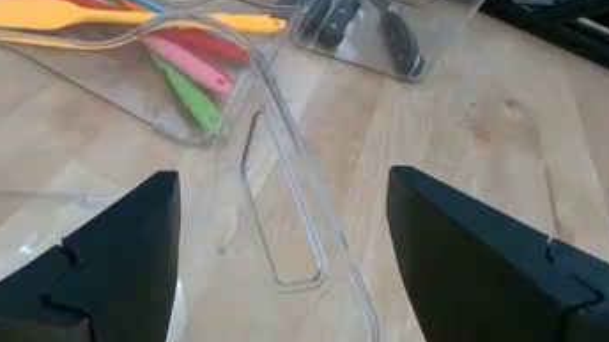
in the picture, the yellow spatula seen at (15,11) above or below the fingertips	above
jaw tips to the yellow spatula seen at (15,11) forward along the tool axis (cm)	27.6
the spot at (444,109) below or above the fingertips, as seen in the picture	above
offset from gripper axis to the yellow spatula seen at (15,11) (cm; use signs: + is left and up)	[+15.1, -2.7]
